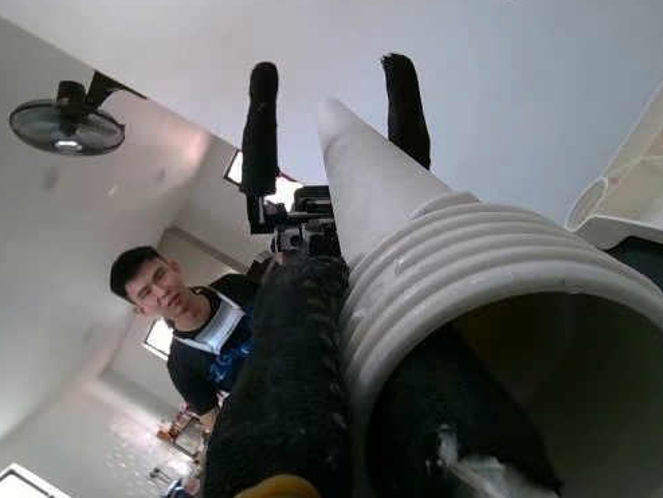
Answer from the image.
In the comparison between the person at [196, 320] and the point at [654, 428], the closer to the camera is the point at [654, 428].
